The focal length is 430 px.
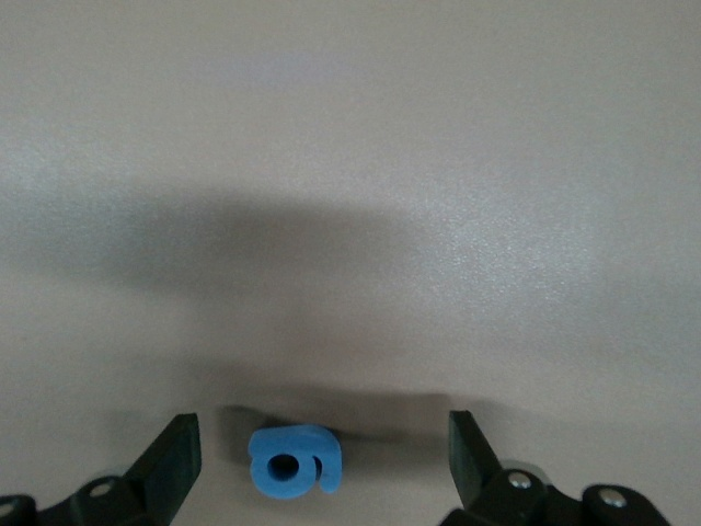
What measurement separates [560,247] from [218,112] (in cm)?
13.4

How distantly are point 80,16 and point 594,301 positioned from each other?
213mm

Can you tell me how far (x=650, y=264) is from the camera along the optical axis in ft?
0.511

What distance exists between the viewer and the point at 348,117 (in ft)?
0.500

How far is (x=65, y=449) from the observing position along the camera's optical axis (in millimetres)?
156

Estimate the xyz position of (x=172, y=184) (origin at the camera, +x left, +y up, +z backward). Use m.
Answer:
(0.065, 0.029, -0.153)

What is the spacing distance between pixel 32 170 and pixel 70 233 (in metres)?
0.026

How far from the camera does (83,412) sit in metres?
0.156

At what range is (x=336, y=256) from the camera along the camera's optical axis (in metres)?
0.155

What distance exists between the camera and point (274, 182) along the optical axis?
15.3cm

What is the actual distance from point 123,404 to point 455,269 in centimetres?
13.3

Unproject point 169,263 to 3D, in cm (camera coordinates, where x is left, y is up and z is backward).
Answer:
(6.7, 0.0, -15.4)

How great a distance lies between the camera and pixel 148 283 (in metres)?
0.154

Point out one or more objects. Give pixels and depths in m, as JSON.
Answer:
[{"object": "blue letter", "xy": [294, 461], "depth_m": 0.157}, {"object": "bench", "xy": [351, 164], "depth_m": 0.153}]

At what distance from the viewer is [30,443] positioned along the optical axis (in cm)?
15.6
